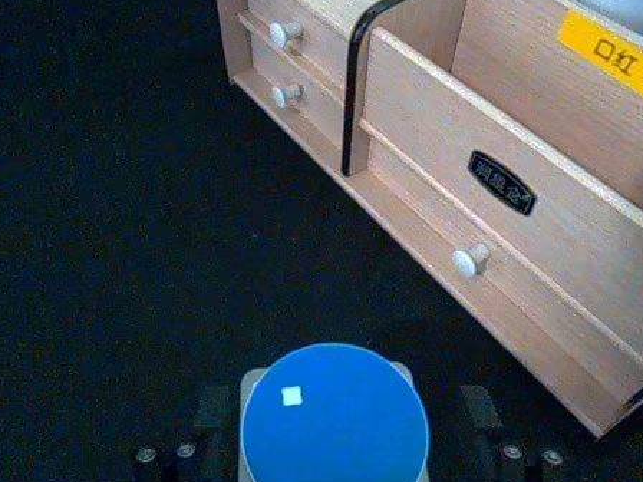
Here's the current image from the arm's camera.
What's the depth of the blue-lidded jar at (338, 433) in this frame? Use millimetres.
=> approximately 162 mm
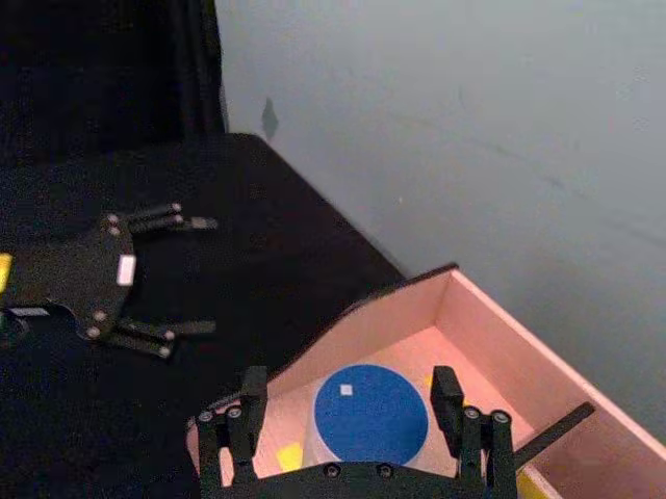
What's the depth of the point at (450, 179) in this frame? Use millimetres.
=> approximately 376 mm
